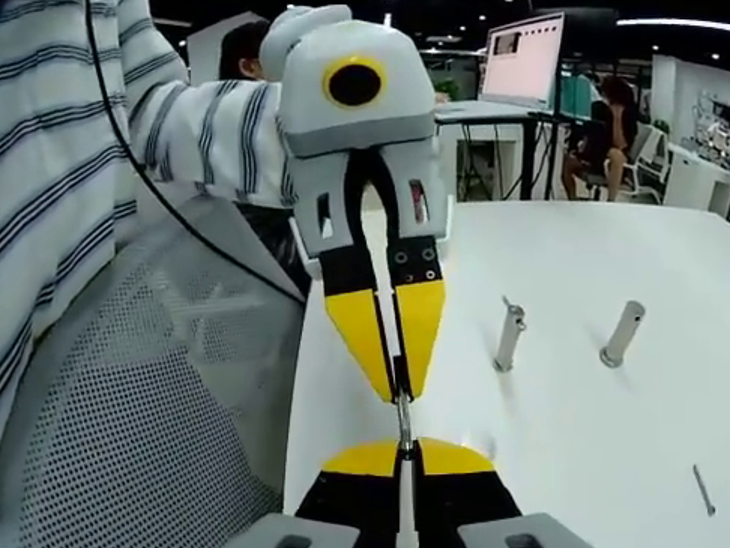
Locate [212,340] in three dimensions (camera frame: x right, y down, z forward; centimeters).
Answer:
(-13.5, 5.5, 25.4)

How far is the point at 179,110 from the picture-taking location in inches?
8.88

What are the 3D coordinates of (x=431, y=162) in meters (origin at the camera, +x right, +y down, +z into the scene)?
(0.033, -0.057, 0.152)

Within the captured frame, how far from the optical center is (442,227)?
0.456ft

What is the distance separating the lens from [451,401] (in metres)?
0.228

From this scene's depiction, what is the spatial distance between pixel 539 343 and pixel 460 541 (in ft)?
0.858

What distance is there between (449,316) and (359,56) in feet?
0.850

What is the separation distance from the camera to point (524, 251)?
40.1 cm

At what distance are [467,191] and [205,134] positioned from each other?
237.8 centimetres

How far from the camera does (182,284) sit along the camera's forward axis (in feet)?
0.817

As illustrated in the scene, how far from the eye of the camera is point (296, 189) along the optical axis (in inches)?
6.13

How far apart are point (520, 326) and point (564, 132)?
2082 mm

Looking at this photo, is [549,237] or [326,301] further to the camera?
[549,237]

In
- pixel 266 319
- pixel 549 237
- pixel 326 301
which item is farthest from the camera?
pixel 549 237

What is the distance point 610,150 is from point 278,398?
234.3 cm

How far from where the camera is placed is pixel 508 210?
523mm

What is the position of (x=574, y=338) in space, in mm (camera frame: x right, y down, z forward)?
(204, 60, 259)

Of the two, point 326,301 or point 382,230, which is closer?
point 326,301

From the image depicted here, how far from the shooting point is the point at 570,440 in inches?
6.93

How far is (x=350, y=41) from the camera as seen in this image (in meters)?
0.108

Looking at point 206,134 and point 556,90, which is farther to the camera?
point 556,90

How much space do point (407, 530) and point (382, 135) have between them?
0.745 feet

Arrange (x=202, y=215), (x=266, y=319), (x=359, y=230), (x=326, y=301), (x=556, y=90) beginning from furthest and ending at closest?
1. (x=556, y=90)
2. (x=266, y=319)
3. (x=202, y=215)
4. (x=359, y=230)
5. (x=326, y=301)
